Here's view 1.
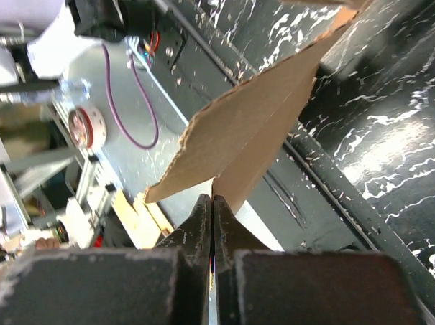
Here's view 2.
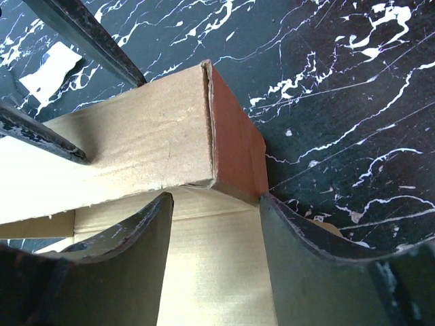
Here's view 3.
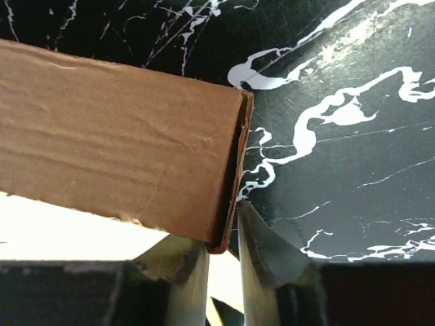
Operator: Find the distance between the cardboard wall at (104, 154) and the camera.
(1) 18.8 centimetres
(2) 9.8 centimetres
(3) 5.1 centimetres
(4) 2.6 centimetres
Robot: 2
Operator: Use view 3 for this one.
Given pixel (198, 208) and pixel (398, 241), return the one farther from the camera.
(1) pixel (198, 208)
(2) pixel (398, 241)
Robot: 2
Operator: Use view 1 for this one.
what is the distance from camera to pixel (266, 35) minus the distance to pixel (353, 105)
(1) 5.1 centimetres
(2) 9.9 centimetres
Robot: 1
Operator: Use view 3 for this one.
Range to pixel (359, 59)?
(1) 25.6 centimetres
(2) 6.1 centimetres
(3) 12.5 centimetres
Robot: 3
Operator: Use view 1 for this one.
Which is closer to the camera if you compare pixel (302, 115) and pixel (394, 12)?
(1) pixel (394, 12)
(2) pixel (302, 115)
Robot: 1
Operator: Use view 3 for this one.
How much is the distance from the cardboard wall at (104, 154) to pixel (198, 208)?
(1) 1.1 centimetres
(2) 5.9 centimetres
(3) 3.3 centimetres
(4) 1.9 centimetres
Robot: 3
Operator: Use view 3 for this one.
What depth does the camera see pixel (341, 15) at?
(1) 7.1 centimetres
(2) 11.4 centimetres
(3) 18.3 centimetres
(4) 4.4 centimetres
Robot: 2
